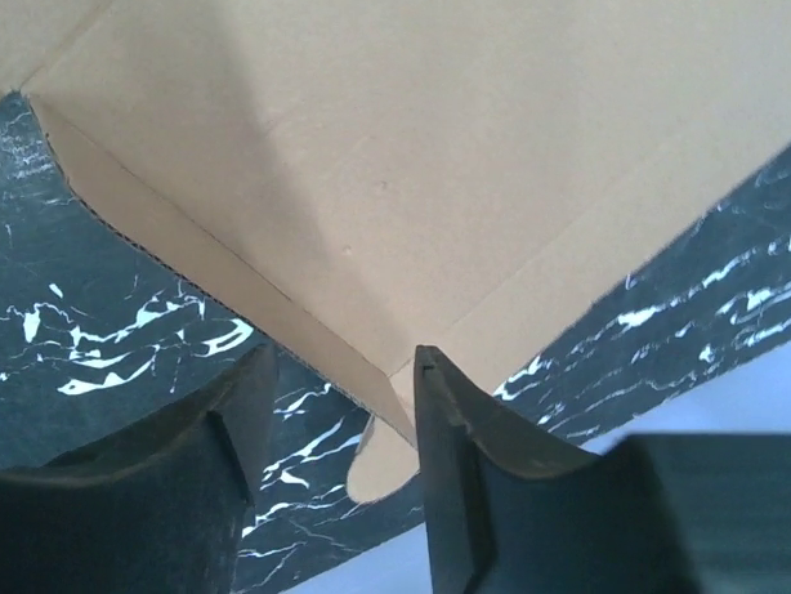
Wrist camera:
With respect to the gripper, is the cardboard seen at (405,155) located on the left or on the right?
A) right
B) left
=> A)
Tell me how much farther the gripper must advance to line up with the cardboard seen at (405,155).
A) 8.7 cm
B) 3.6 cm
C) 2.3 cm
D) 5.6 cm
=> A)
